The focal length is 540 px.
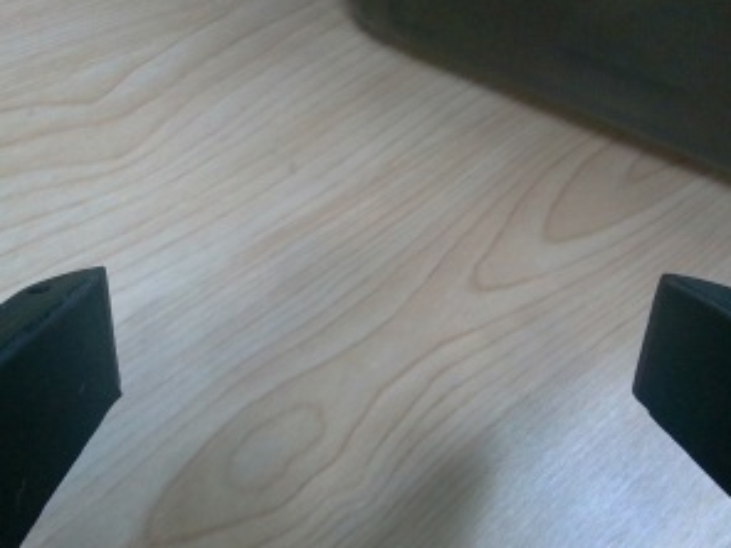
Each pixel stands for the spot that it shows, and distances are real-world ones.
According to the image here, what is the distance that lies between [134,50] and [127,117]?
0.099 ft

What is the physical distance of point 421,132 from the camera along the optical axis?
170 millimetres

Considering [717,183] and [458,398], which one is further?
[717,183]

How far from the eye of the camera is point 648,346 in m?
0.088

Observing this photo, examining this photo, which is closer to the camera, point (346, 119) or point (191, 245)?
point (191, 245)

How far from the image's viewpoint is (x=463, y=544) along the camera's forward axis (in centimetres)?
11.5

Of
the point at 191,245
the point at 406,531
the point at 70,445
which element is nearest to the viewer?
the point at 70,445

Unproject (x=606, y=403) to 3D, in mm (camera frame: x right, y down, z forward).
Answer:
(59, 32, 135)

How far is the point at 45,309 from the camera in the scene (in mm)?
67

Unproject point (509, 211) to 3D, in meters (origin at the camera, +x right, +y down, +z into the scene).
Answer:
(0.042, -0.018, 0.160)

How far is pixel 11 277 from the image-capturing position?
13.0cm

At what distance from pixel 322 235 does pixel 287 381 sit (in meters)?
0.042

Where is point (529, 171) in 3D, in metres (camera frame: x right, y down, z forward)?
(0.050, -0.032, 0.168)

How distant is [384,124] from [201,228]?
0.219 feet

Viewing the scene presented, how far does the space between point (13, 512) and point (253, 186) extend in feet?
0.352

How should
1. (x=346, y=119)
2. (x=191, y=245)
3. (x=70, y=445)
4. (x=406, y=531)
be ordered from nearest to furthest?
(x=70, y=445) < (x=406, y=531) < (x=191, y=245) < (x=346, y=119)

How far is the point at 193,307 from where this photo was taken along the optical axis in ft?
0.437

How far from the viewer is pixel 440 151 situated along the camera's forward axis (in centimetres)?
16.7

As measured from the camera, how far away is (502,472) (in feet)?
0.405

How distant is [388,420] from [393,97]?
0.344 feet

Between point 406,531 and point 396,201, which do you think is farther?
point 396,201

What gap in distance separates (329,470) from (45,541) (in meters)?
0.061

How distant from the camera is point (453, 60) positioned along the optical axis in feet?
0.614
